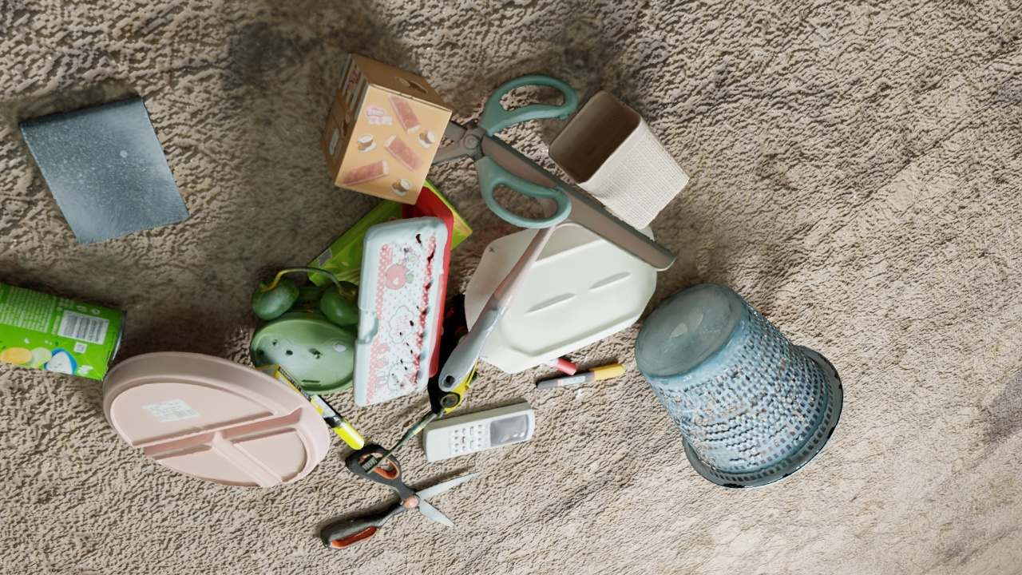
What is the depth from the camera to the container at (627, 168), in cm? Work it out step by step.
Edges: (573, 117), (665, 206)
Real span parallel to the image plane ≈ 13.5 cm
Span in the image = sqrt((665 - 573)^2 + (206 - 117)^2) = 128 px
Focal length ≈ 730 px
Distance from the camera = focal length * real span / span in the image = 730 * 13.5 / 128 = 77.0 cm
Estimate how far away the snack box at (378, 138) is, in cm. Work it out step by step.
Edges: (405, 70), (364, 193)
Real span parallel to the image plane ≈ 11.6 cm
Span in the image = sqrt((405 - 364)^2 + (193 - 70)^2) = 130 px
Distance from the camera = focal length * real span / span in the image = 730 * 11.6 / 130 = 65.1 cm
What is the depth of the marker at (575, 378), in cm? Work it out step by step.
Edges: (536, 386), (624, 368)
Real span parallel to the image plane ≈ 11.9 cm
Span in the image = sqrt((624 - 536)^2 + (386 - 368)^2) = 90 px
Distance from the camera = focal length * real span / span in the image = 730 * 11.9 / 90 = 96.5 cm
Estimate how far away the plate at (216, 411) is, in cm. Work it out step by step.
Edges: (103, 387), (327, 451)
Real span parallel to the image plane ≈ 23.8 cm
Span in the image = sqrt((327 - 103)^2 + (451 - 387)^2) = 233 px
Distance from the camera = focal length * real span / span in the image = 730 * 23.8 / 233 = 74.6 cm
